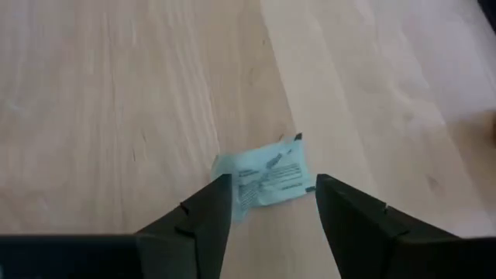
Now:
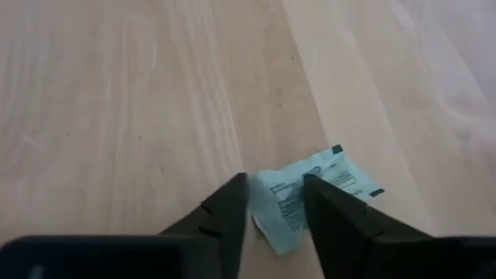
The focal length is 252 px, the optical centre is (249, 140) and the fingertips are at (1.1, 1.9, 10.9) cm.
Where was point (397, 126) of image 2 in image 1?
[353, 109]
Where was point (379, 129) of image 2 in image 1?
[338, 112]
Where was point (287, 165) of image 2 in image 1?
[257, 146]
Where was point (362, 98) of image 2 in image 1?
[324, 86]
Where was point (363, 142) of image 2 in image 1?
[324, 124]
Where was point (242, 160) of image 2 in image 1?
[217, 134]
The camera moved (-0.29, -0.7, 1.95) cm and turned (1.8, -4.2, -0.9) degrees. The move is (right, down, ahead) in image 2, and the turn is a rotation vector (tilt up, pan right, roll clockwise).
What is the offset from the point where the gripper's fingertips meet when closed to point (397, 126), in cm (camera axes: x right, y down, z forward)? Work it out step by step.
Match in image 1: (353, 109)
Lens distortion: small
Corrected for the turn = (353, 109) rotated by (-1.8, 4.2, 0.9) degrees = (375, 118)
Shift in x = 375 - 397 = -22 px
Pixels from centre = 375 - 249 = 126 px
Depth = (focal length × move right - pixels from centre × move ahead) / shift = (252 × (-0.29) - 126 × 1.95) / (-22) = (-73.08 - 245.7) / (-22) = -318.78 / (-22) = 14.5 cm
Right of the camera = (x - centre x) × depth / focal length = (397 - 249) × 14.5 / 252 = 8.5 cm
Down from the camera = (y - centre y) × depth / focal length = (126 - 140) × 14.5 / 252 = -0.8 cm
Offset = (right, down, depth) - fingertips = (8.5, -0.8, 14.5) - (1.1, 1.9, 10.9) = (7.4, -2.7, 3.6) cm
Is that point where the fingertips would close? no
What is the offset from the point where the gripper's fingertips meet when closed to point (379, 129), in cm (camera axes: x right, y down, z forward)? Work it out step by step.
Match in image 1: (338, 112)
Lens distortion: small
Corrected for the turn = (338, 112) rotated by (-1.8, 4.2, 0.9) degrees = (359, 121)
Shift in x = 359 - 379 = -20 px
Pixels from centre = 359 - 249 = 110 px
Depth = (focal length × move right - pixels from centre × move ahead) / shift = (252 × (-0.29) - 110 × 1.95) / (-20) = (-73.08 - 214.5) / (-20) = -287.58 / (-20) = 14.4 cm
Right of the camera = (x - centre x) × depth / focal length = (379 - 249) × 14.4 / 252 = 7.4 cm
Down from the camera = (y - centre y) × depth / focal length = (129 - 140) × 14.4 / 252 = -0.6 cm
Offset = (right, down, depth) - fingertips = (7.4, -0.6, 14.4) - (1.1, 1.9, 10.9) = (6.3, -2.5, 3.5) cm
Is that point where the fingertips would close? no
